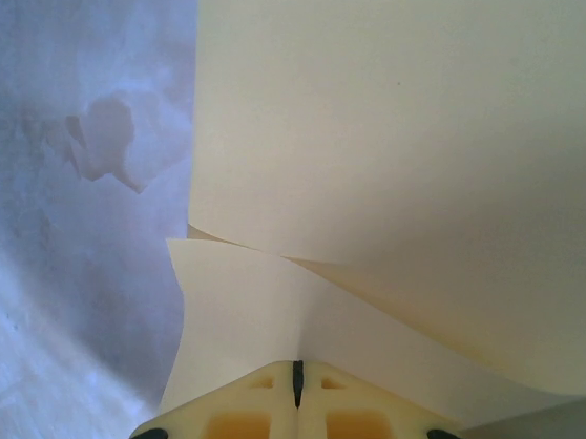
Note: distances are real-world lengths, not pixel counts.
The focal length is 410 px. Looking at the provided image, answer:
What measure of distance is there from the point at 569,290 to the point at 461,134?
0.095 ft

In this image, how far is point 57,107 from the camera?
0.477 ft

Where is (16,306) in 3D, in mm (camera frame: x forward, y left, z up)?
(198, 134, -42)

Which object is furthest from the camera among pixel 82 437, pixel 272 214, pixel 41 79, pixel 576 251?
pixel 82 437

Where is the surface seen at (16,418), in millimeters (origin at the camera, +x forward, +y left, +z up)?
(224, 152, -110)

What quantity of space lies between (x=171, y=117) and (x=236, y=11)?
0.107 ft

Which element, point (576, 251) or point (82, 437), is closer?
point (576, 251)

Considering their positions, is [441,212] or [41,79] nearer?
[441,212]

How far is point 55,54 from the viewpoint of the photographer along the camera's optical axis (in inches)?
5.54

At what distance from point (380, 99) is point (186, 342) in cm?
8.8

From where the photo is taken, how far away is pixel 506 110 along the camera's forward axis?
0.063m

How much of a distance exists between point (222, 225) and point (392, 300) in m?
0.047

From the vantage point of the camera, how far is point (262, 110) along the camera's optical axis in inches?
3.60

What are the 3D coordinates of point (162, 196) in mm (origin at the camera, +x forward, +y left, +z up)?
(117, 37, 6)

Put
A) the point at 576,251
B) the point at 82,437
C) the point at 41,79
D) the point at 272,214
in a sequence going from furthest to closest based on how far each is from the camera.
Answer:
the point at 82,437 > the point at 41,79 > the point at 272,214 > the point at 576,251

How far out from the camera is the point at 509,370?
6.8 centimetres

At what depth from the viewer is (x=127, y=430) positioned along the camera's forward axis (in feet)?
0.494

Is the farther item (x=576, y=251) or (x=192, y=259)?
(x=192, y=259)

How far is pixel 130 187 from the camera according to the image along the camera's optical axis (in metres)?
0.126

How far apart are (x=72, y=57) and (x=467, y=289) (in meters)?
0.136

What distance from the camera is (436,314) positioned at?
0.074m

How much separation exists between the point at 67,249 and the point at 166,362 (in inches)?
2.50

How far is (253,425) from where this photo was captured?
0.072 m
